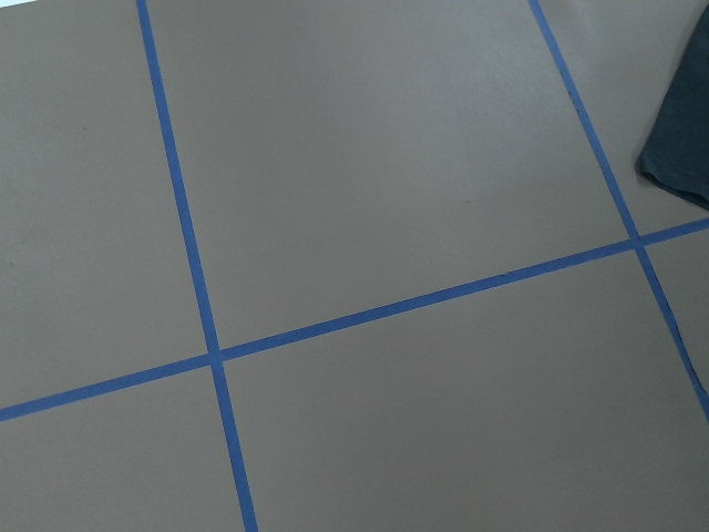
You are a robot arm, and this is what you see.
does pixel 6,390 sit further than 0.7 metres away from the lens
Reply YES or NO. NO.
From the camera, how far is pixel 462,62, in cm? 52.5 centimetres.
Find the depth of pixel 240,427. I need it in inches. 16.8 inches.
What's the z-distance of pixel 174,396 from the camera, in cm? 43.1 centimetres.
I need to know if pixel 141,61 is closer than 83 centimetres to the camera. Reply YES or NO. YES.
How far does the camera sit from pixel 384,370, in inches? 17.5 inches.
